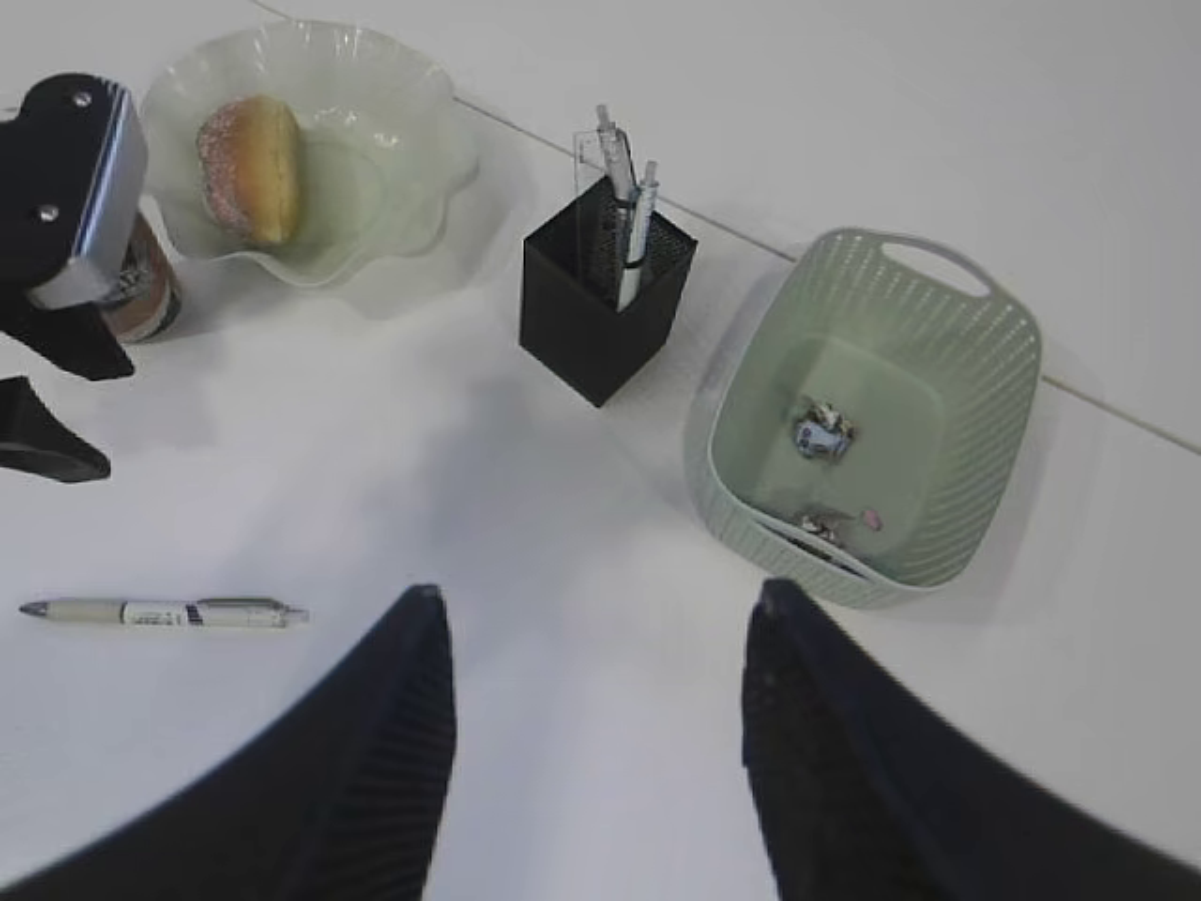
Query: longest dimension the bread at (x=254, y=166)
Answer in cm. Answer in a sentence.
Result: The longest side of the bread at (x=254, y=166) is approximately 10.1 cm.
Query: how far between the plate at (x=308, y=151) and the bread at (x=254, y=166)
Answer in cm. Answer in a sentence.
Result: The distance from the plate at (x=308, y=151) to the bread at (x=254, y=166) is 9.0 cm.
